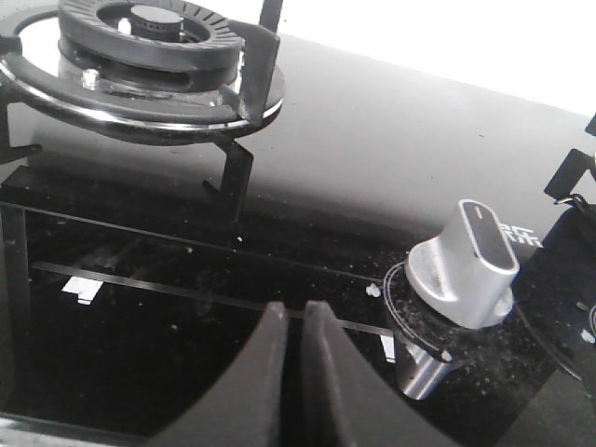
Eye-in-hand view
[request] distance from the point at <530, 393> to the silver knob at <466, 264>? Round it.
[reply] I get 2 in.
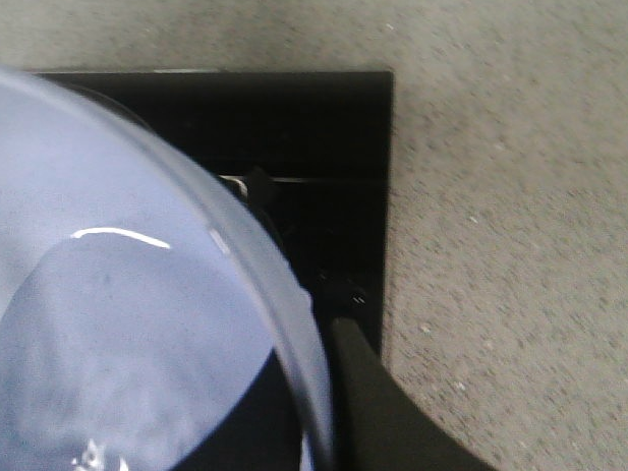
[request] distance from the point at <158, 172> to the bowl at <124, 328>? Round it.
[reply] I get 2 in.
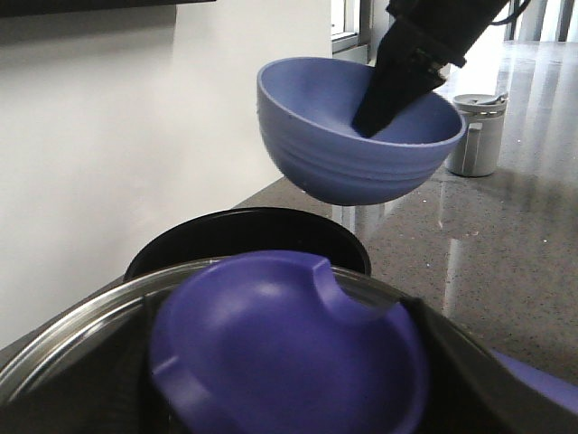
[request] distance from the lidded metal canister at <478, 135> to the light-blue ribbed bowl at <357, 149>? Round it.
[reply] I get 21 in.
